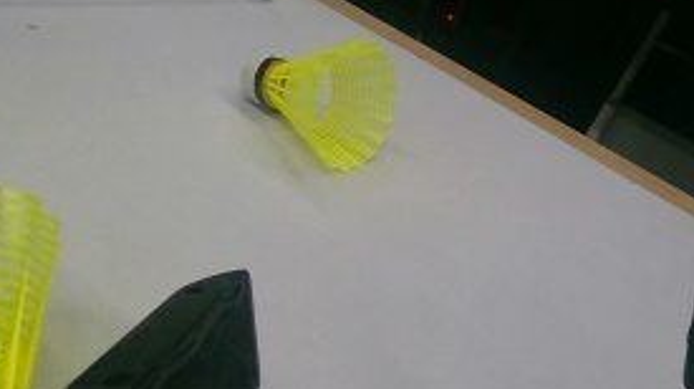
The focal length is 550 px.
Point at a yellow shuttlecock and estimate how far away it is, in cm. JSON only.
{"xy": [331, 92], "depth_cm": 30.1}
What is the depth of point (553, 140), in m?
0.420
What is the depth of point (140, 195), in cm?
22.0
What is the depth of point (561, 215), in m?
0.332
